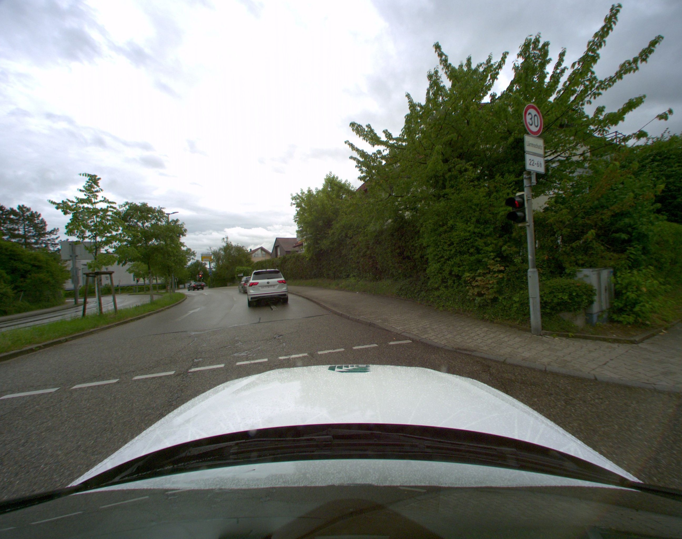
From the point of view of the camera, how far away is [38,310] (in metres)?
21.5

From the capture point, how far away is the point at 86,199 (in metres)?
9.06

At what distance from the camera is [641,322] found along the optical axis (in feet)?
17.1

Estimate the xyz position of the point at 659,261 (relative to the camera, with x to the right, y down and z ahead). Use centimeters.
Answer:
(864, -17, 703)

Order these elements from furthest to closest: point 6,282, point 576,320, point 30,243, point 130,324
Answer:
1. point 30,243
2. point 6,282
3. point 130,324
4. point 576,320

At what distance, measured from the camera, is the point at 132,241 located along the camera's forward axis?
43.7 feet

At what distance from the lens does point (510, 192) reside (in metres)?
6.25

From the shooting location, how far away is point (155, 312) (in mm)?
12082

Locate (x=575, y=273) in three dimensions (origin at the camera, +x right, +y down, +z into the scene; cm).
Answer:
(459, 11, 510)

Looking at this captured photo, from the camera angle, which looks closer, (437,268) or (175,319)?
(437,268)

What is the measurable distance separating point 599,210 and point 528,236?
1850mm

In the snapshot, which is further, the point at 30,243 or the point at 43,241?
the point at 43,241

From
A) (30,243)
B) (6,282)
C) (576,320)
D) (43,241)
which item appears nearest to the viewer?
(576,320)

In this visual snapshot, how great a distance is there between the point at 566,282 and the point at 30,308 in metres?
35.0

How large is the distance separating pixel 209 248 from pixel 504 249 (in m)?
61.8

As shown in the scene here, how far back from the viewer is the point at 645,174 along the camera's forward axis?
6.01 metres

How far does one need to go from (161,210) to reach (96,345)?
40.7 ft

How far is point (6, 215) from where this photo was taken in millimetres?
41959

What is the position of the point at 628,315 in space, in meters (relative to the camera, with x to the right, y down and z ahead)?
(5.78, 0.97, 5.22)

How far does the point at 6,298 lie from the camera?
60.1 feet

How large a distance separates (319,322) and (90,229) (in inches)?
369

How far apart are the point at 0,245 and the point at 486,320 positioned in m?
39.8
